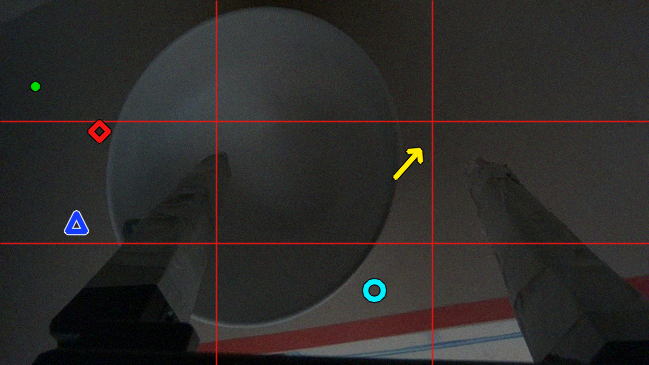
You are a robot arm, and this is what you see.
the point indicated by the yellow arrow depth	16 cm.
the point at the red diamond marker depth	22 cm.
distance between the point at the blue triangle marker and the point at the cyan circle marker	20 cm.
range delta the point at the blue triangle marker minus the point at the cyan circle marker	5 cm.
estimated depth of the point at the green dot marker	25 cm.
